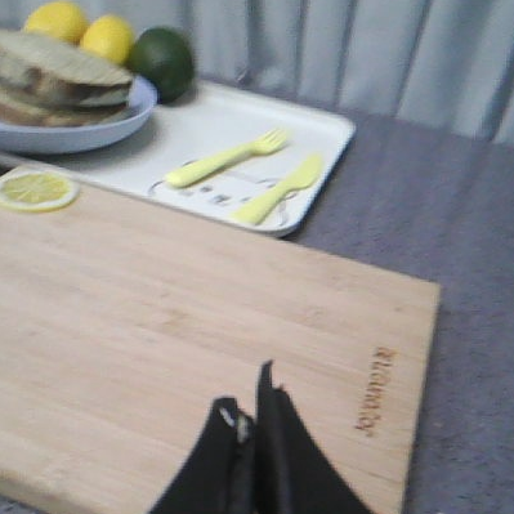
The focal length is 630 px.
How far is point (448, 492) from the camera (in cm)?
30.2
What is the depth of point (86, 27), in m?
0.697
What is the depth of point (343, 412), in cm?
31.4
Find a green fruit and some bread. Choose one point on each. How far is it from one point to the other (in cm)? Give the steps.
Green fruit: pixel (160, 56), depth ≈ 64.6 cm
Bread: pixel (36, 65), depth ≈ 52.1 cm
Difference across the image ≈ 9.9 cm
Depth difference = 64.6 - 52.1 = 12.5 cm
Distance = √(difference across the image² + depth difference²) = √(9.9² + 12.5²) = 15.9 cm
